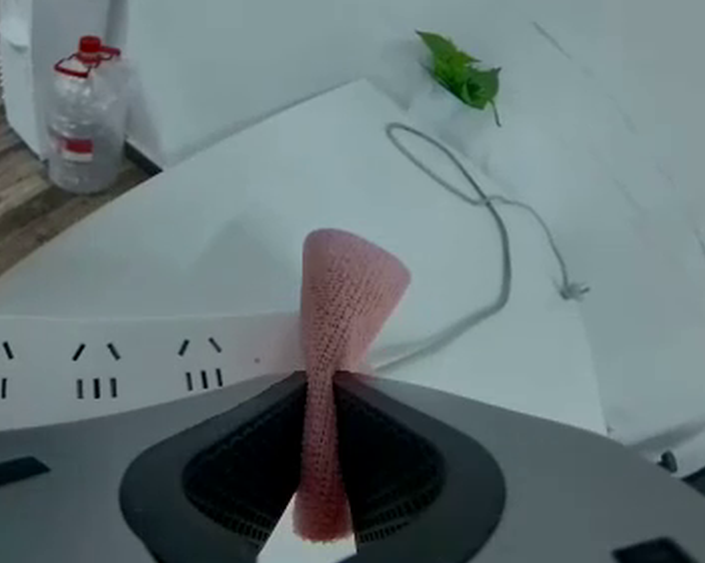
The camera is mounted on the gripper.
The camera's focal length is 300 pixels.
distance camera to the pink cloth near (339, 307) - 12 centimeters
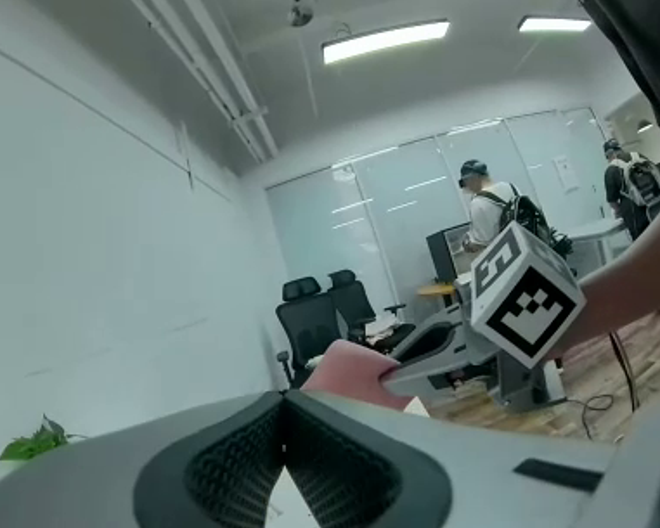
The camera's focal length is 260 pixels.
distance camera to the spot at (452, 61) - 304 centimeters
